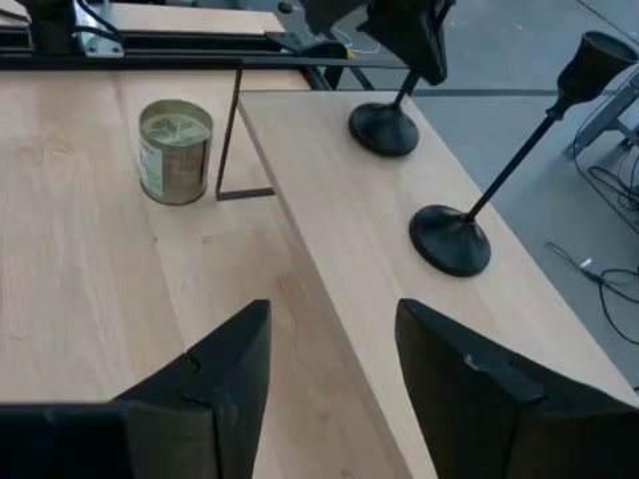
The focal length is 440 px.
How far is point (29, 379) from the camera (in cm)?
35.1
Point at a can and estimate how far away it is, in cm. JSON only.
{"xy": [176, 124], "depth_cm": 45.5}
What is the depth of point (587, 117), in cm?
271.8
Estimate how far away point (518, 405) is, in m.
0.059
